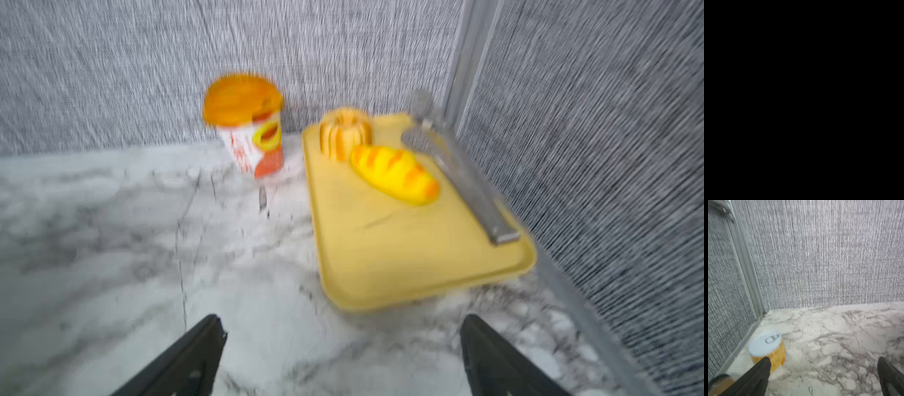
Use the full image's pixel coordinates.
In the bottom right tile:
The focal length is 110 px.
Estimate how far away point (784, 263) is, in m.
0.475
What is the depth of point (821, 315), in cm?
45.5
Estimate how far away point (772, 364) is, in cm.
24.0
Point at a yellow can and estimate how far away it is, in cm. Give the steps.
Position in the image: (767, 349)
Edges: (760, 334), (776, 370)
Size in the image = √((776 - 760)² + (370 - 334)²) = 39 px
Actual size ≈ 9.0 cm
Distance = focal length · actual size / size in the image = 110 · 9.0 / 39 = 25.4 cm
